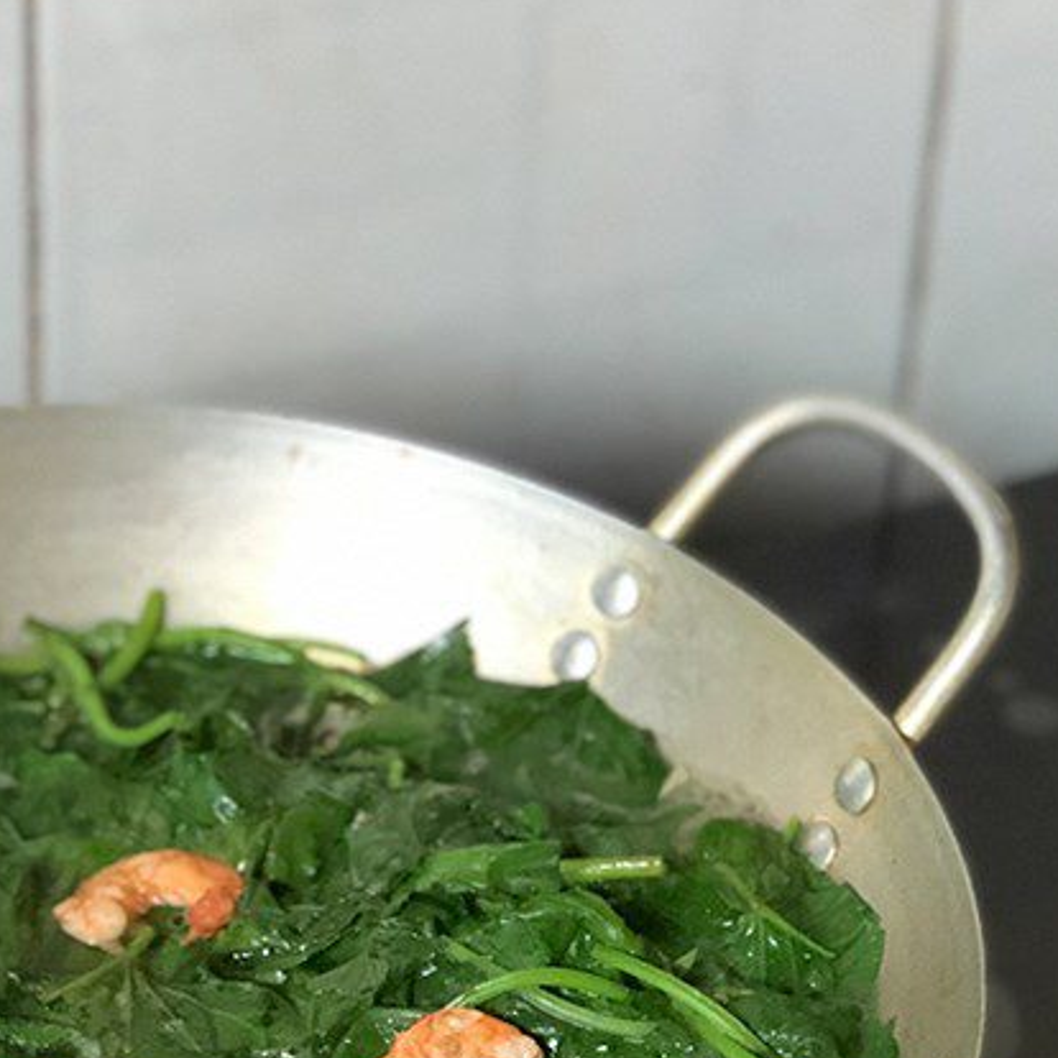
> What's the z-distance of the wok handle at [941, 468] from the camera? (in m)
Depth: 0.788 m.
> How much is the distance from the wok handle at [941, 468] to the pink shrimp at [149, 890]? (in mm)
Somewhere around 174 mm.
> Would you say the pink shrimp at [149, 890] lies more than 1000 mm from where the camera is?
No
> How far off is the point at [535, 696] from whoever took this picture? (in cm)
The depth is 82.8 cm.
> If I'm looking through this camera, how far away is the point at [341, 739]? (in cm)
Looks like 83.4 cm.
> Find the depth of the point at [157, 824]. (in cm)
It's about 80.9 cm away.
